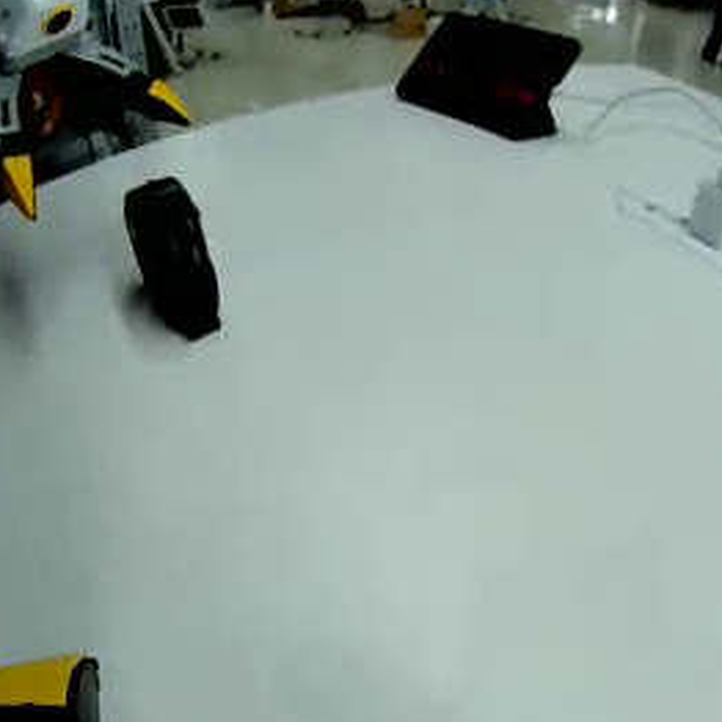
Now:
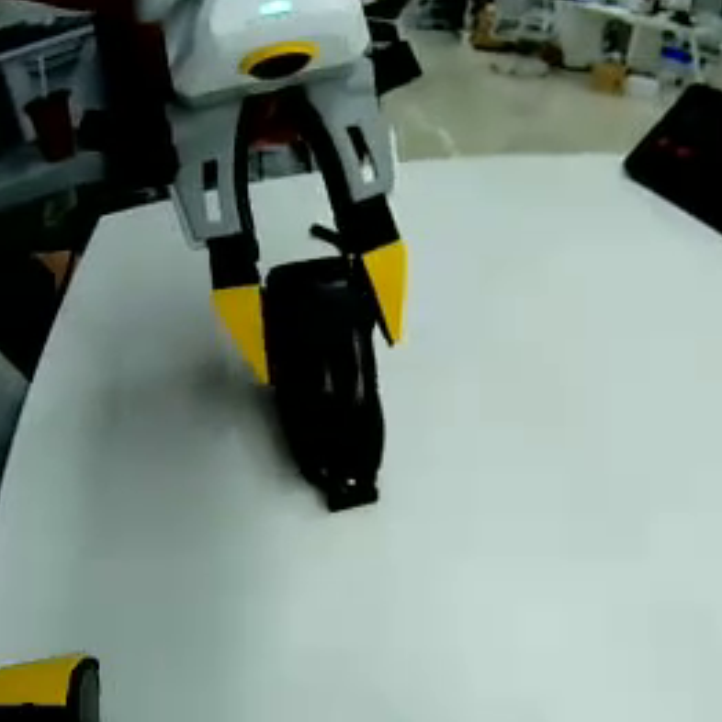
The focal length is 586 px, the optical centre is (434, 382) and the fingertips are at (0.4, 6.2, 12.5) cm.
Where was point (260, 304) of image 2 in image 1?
[125, 222]
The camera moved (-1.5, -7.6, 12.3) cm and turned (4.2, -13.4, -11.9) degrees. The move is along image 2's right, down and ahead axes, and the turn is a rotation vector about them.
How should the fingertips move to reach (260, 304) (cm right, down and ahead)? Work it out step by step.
Match in image 1: (125, 222)
Lens distortion: too large to triangulate
Depth ≈ 24.5 cm
Right of the camera ≈ -7.6 cm
Down from the camera ≈ -3.4 cm
From the fingertips = (right, down, depth) − fingertips = (-7.6, -3.4, 24.5) − (0.4, 6.2, 12.5) = (-8.0, -9.6, 12.0) cm
Between the fingers? no
